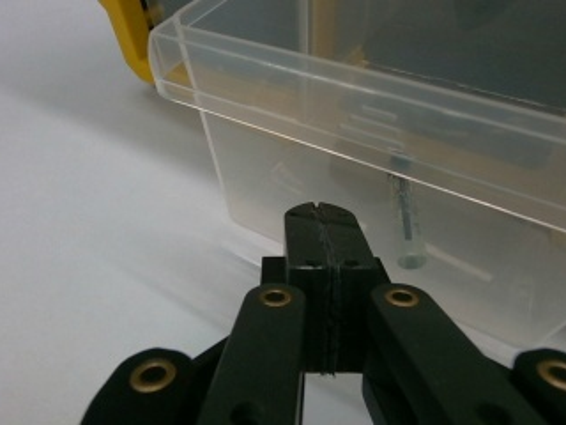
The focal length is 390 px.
The camera is separated from the spot at (50, 362) by 144 millimeters.
Of the spot at (225, 128) and the spot at (207, 376), the more remote from the camera is the spot at (225, 128).
The spot at (16, 370) is farther from the camera than the spot at (289, 333) by 81 millimeters.
The estimated depth of the spot at (271, 66) from the camera is 78 millimeters.
distance from the spot at (16, 370) to the spot at (289, 333) is roughly 135 millimeters
The spot at (257, 312) is at a depth of 67 millimeters.
The Euclidean distance from the spot at (225, 128) to the spot at (271, 66) measures 37 millimeters.
